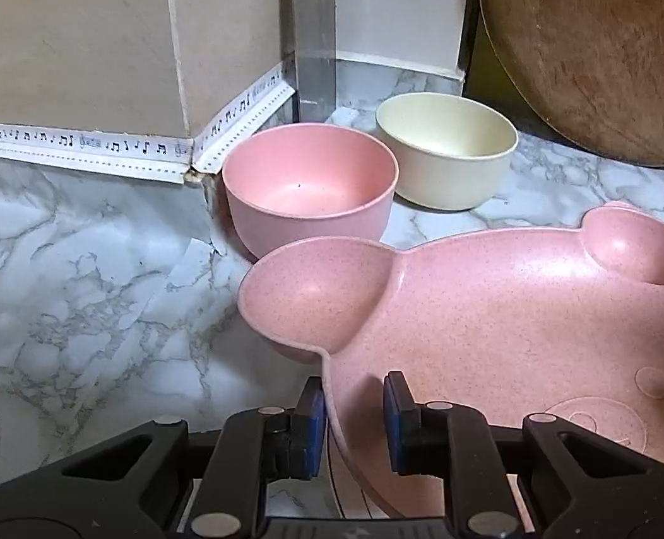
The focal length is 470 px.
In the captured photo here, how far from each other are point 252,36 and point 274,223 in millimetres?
163

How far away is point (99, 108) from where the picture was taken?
11.26 inches

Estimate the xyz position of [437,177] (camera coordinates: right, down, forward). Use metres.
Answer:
(0.074, -0.065, 0.324)

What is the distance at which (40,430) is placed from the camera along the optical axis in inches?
8.46

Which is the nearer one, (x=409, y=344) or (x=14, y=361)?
(x=409, y=344)

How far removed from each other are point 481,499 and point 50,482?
0.232 feet

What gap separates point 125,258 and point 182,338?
89mm

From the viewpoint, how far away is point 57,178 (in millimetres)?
325

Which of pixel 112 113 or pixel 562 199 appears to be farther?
pixel 562 199

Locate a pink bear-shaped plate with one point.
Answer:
(519, 333)

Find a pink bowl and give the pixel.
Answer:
[310,188]

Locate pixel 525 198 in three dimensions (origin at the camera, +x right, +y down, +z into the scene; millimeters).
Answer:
(163, -60, 375)

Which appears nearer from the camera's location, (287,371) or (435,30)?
(287,371)

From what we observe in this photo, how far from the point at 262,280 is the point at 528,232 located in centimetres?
12.3

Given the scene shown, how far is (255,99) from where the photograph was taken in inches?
13.98

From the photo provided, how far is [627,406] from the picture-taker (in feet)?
0.54

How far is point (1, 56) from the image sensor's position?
0.28 metres

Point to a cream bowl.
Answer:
(446, 147)

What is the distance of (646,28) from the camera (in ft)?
1.07

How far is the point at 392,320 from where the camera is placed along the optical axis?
0.19 meters
